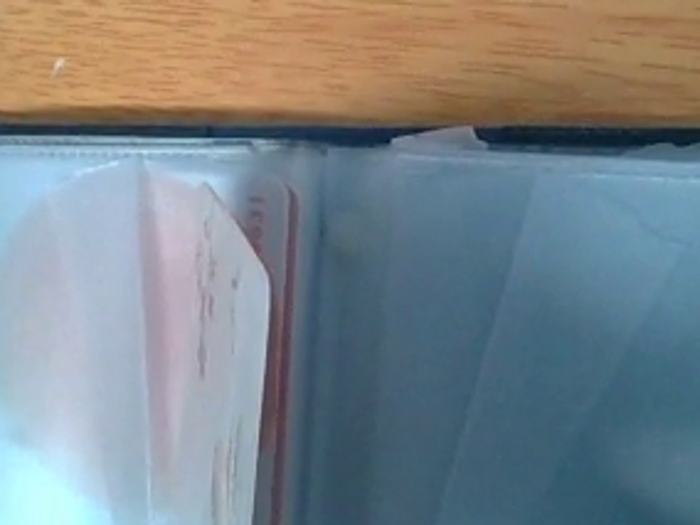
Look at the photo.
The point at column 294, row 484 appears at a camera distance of 0.135 metres.
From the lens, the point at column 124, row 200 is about 0.143 metres away.
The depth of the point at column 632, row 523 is 0.112 metres.
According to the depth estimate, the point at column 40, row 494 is 0.152 metres from the camera.
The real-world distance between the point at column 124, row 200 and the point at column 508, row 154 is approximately 0.057 metres.
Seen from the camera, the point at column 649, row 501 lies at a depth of 0.110 metres.
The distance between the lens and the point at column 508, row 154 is 0.121 metres.
